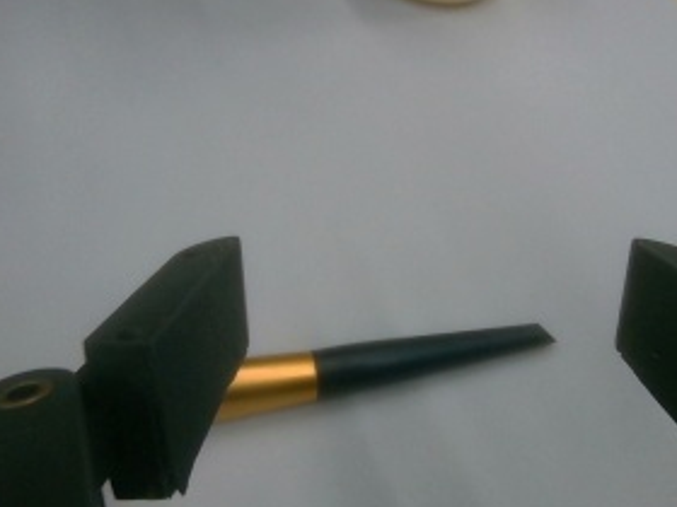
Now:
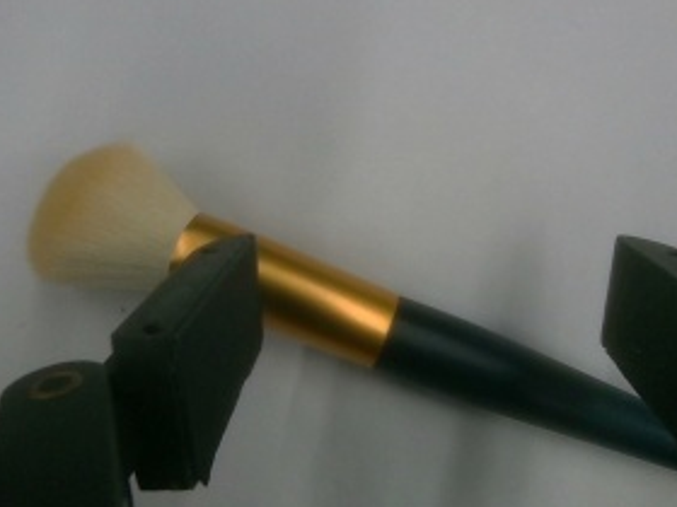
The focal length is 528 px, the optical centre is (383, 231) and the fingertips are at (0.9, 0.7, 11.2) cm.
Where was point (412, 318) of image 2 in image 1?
[342, 354]
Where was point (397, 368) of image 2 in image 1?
[345, 387]
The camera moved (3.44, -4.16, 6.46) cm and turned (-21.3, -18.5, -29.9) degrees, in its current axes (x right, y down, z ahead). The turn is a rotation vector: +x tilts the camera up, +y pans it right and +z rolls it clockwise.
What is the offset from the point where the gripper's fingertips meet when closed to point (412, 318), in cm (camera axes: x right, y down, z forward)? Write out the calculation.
Same point in image 1: (342, 354)
Lens distortion: small
Without the rotation = (342, 354) rotated by (21.3, 18.5, 29.9) degrees = (503, 170)
Disparity in y = 170 - 318 = -148 px
Pixels from centre = 170 - 231 = -61 px
Depth = (focal length * move down - pixels from centre * move ahead) / disparity = (528 * (-4.16) - (-61) * 6.46) / (-148) = (-2196.48 - (-394.06)) / (-148) = -1802.42 / (-148) = 12.2 cm
Right of the camera = (x - centre x) * depth / focal length = (412 - 383) * 12.2 / 528 = 0.7 cm
Down from the camera = (y - centre y) * depth / focal length = (318 - 231) * 12.2 / 528 = 2.0 cm
From the fingertips = (right, down, depth) - fingertips = (0.7, 2.0, 12.2) - (0.9, 0.7, 11.2) = (-0.2, 1.3, 1.0) cm
Would the fingertips close on that exact spot? maybe
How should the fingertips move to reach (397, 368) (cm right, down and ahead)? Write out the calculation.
Same point in image 1: (345, 387)
Lens distortion: small
Without the rotation = (345, 387) rotated by (21.3, 18.5, 29.9) degrees = (489, 199)
Disparity in y = 199 - 368 = -169 px
Pixels from centre = 199 - 231 = -32 px
Depth = (focal length * move down - pixels from centre * move ahead) / disparity = (528 * (-4.16) - (-32) * 6.46) / (-169) = (-2196.48 - (-206.72)) / (-169) = -1989.76 / (-169) = 11.8 cm
Right of the camera = (x - centre x) * depth / focal length = (397 - 383) * 11.8 / 528 = 0.3 cm
Down from the camera = (y - centre y) * depth / focal length = (368 - 231) * 11.8 / 528 = 3.1 cm
From the fingertips = (right, down, depth) - fingertips = (0.3, 3.1, 11.8) - (0.9, 0.7, 11.2) = (-0.6, 2.4, 0.6) cm
Would the fingertips close on that exact spot? no
